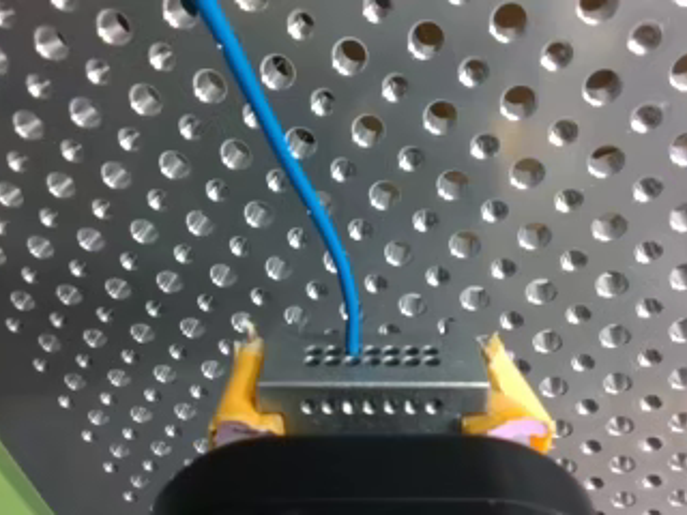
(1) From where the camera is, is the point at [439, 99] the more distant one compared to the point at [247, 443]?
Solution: Yes
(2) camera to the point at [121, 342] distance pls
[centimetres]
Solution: 24 cm
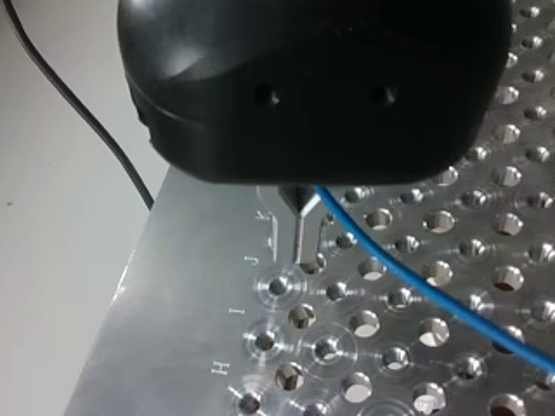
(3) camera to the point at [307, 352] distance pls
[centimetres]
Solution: 16 cm
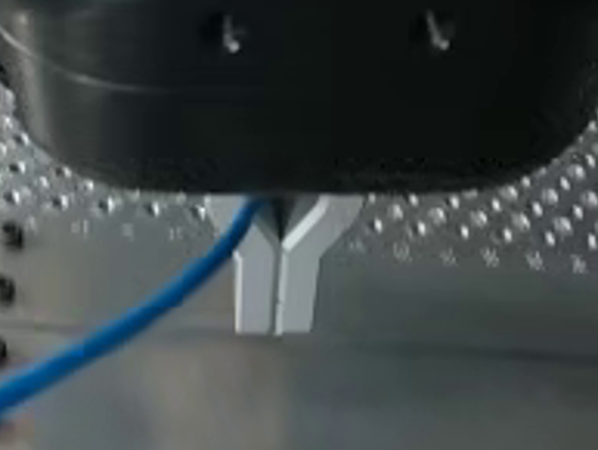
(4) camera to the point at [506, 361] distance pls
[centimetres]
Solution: 38 cm
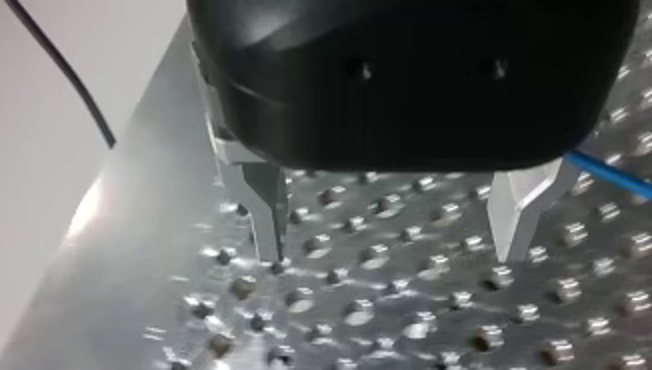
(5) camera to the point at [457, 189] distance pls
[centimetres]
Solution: 21 cm
